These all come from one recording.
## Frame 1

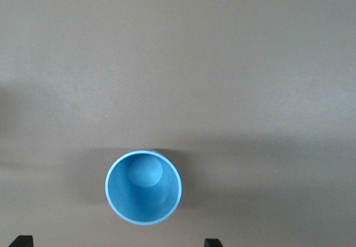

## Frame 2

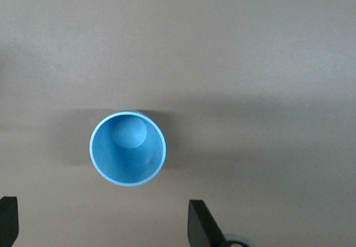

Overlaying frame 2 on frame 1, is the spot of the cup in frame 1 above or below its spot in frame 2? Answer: Below
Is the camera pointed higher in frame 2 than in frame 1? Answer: No
